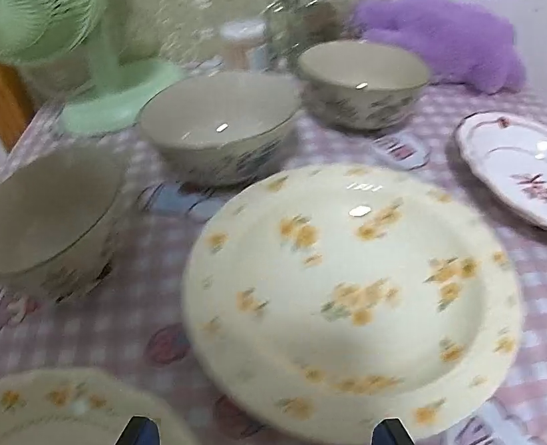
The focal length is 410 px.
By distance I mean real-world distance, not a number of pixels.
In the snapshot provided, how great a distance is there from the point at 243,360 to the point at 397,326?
0.10 m

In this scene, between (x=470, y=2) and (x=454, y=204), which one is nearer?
(x=454, y=204)

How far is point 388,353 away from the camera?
22.4 cm

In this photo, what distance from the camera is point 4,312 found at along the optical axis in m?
0.27

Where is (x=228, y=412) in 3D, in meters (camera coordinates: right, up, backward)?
(-0.025, -0.105, -0.210)

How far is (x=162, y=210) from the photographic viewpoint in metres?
0.33

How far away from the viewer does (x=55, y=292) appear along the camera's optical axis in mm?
235

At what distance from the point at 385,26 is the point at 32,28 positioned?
1.311 feet

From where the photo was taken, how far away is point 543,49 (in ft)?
1.69

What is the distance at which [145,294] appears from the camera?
0.27 metres

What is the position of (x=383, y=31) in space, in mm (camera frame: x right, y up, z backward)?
(136, 249, -471)

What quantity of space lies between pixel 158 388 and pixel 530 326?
24.9 centimetres

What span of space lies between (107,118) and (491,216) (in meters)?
0.41

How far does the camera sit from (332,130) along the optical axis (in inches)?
15.87

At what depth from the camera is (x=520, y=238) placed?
293 mm

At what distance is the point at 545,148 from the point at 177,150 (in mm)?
357

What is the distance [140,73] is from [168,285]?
34.7cm

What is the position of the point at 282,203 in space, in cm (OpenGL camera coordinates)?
(0.6, 1.3, -28.8)

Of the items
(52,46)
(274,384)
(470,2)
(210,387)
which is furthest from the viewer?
(470,2)

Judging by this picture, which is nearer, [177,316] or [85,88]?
[177,316]

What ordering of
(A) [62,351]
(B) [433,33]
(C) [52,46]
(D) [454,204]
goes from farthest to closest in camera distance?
(B) [433,33], (C) [52,46], (D) [454,204], (A) [62,351]

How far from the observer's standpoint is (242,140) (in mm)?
273

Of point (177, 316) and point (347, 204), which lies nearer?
point (177, 316)
